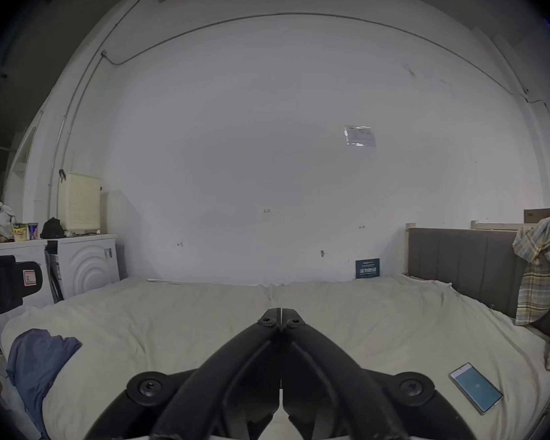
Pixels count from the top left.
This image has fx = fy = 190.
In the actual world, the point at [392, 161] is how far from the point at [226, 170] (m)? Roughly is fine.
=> roughly 1.16 meters
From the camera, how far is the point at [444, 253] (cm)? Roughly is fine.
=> The depth is 65 centimeters.
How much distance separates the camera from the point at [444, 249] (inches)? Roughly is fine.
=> The camera is 26 inches from the point at [444, 249].
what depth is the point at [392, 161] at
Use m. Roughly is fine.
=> The camera is 1.13 meters from the point at [392, 161].
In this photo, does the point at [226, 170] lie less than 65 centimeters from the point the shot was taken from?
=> No.
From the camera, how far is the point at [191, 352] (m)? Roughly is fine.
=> About 0.42 meters from the camera.
